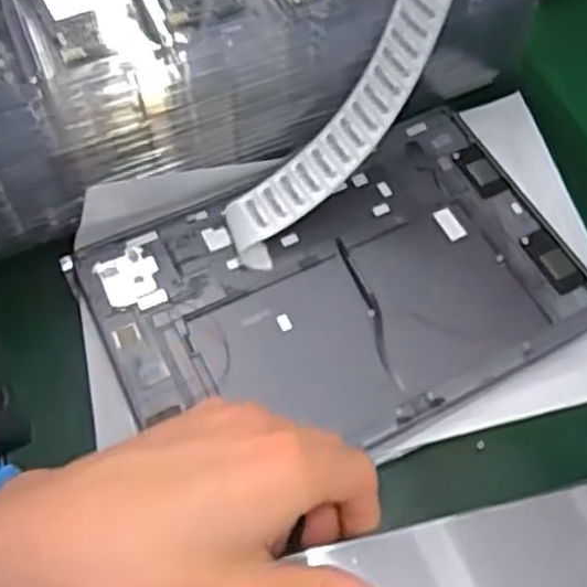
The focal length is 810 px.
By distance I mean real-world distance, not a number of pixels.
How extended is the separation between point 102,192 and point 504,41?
25.9cm

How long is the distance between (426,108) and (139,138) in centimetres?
19.3

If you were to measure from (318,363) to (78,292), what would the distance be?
13.4cm

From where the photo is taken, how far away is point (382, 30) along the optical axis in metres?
0.413

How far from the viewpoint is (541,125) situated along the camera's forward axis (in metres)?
0.512

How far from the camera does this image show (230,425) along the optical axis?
1.017 ft

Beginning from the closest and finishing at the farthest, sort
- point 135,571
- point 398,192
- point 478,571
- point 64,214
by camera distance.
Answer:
1. point 135,571
2. point 478,571
3. point 64,214
4. point 398,192

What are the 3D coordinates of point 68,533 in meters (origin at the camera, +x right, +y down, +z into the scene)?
(-0.076, 0.079, 0.283)

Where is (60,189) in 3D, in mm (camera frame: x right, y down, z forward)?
(-122, -55, 414)

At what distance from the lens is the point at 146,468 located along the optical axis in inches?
11.55

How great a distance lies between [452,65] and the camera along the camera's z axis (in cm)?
46.9

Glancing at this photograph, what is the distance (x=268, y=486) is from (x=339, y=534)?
0.072m

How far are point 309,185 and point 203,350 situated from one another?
0.351 ft

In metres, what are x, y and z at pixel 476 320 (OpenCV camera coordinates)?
(0.099, 0.013, 0.446)

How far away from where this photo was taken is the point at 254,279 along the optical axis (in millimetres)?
452

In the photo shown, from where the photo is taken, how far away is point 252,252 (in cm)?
45.3

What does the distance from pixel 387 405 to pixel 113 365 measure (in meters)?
0.143

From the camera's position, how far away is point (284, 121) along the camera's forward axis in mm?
446

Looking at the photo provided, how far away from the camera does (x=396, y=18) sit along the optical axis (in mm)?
401

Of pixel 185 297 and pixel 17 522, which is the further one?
pixel 185 297

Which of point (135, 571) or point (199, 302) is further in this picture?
point (199, 302)

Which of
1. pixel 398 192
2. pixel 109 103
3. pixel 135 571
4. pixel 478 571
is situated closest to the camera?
pixel 135 571

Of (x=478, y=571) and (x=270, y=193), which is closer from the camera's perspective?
(x=478, y=571)
